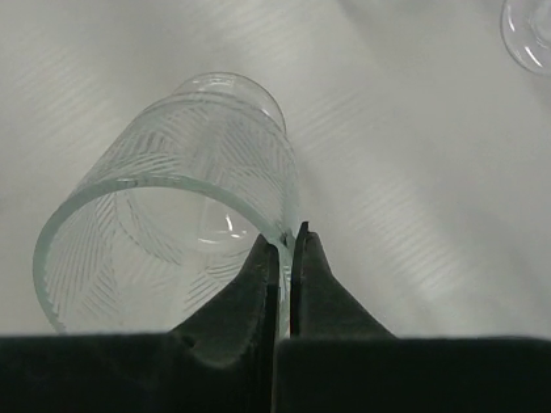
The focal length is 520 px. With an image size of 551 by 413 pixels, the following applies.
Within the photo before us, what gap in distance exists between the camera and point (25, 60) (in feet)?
1.09

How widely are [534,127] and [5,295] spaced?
371 millimetres

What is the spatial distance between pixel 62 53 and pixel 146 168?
249mm

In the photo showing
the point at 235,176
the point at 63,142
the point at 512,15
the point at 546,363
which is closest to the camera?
the point at 546,363

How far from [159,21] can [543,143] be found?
263mm

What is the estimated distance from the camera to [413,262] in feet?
1.13

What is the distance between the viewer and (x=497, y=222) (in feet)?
1.11

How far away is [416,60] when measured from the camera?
0.32m

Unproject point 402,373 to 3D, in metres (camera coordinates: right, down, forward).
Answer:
(0.008, 0.010, 0.032)

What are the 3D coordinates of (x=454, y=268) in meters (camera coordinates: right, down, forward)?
(0.122, 0.042, 0.345)

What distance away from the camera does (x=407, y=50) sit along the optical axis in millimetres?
321

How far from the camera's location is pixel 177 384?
0.04 m

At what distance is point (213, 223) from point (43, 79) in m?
0.22

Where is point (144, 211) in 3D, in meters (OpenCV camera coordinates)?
(-0.041, 0.001, 0.168)

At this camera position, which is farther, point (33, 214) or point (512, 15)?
point (33, 214)

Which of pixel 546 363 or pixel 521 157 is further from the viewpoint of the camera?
pixel 521 157

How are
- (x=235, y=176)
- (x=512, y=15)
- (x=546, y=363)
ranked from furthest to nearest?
(x=512, y=15) → (x=235, y=176) → (x=546, y=363)

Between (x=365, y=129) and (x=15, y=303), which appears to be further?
(x=15, y=303)

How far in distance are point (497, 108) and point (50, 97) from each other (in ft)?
0.95

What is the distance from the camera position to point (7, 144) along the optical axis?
344 millimetres

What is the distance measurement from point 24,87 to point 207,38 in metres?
0.12

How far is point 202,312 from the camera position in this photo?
9.0 cm

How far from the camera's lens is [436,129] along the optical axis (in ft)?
1.08
